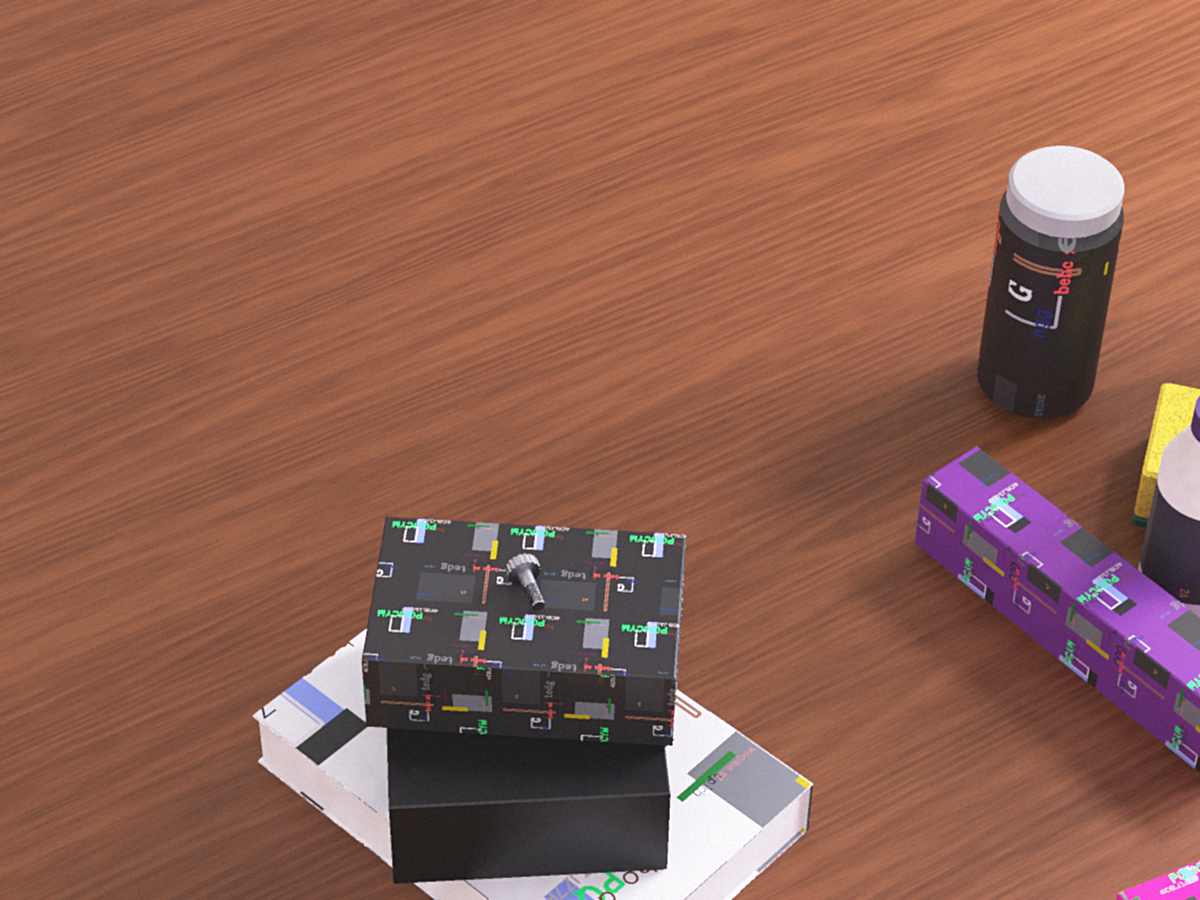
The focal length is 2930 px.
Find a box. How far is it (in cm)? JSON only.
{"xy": [515, 654], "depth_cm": 121.9}
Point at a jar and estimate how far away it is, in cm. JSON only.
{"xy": [1050, 281], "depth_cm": 143.5}
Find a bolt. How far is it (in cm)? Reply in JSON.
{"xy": [526, 577], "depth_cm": 123.6}
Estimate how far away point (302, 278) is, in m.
1.58
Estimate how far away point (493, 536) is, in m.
1.27
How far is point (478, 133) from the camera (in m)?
1.67
